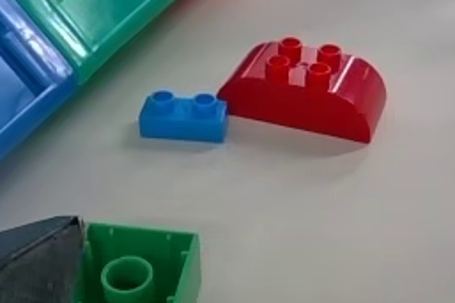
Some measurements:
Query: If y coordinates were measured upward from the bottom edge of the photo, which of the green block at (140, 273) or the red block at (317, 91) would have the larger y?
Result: The red block.
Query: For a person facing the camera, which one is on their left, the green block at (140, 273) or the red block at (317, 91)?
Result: The red block.
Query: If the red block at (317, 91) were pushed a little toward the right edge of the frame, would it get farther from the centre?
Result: Yes.
